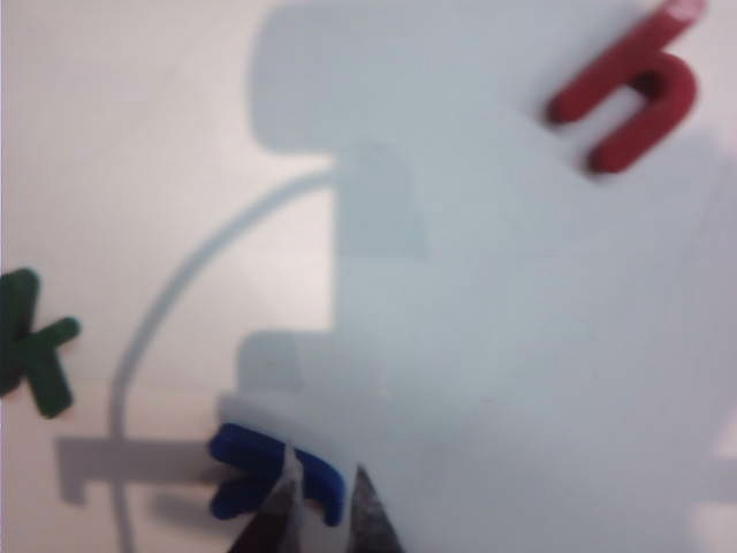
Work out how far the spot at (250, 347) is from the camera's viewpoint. Roughly 0.122m
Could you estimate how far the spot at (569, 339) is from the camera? Roughly 0.118m
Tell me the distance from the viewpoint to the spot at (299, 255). Roughly 0.117m
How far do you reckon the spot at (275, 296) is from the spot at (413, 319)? Roughly 0.032m
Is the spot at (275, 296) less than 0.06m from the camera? No
